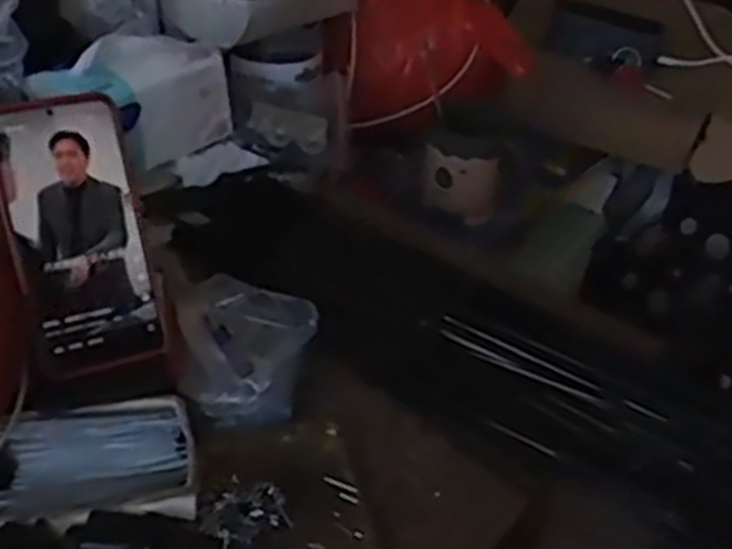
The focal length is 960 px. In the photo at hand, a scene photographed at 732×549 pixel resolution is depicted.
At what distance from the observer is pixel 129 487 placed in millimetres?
575

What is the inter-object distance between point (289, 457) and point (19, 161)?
9.76 inches

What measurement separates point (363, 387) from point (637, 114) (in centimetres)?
58.2

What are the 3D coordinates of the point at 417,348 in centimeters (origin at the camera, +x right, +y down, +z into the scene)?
(3.9, 5.6, 72.1)

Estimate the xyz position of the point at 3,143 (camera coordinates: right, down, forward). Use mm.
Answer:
(-212, -76, 578)

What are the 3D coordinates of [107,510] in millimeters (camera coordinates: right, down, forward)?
(-147, 135, 557)

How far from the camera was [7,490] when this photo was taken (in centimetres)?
55.6

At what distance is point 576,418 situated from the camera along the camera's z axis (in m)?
0.67

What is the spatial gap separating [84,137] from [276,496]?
248 millimetres

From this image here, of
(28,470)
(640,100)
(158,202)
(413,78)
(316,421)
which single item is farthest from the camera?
(640,100)

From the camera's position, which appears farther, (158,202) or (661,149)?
(661,149)

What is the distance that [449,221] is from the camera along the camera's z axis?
969mm

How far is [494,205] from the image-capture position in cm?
96.6

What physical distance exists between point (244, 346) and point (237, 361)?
1.9cm

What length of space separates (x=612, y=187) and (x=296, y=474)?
86.2cm

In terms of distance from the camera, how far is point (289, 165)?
0.91 m

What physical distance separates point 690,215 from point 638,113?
0.33m

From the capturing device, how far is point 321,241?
2.651 ft

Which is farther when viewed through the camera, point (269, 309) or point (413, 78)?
point (413, 78)

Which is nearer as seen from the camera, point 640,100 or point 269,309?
point 269,309

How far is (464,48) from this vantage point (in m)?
1.05

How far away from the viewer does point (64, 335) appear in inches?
23.44

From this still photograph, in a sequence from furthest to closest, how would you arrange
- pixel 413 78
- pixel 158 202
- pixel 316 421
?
pixel 413 78, pixel 158 202, pixel 316 421
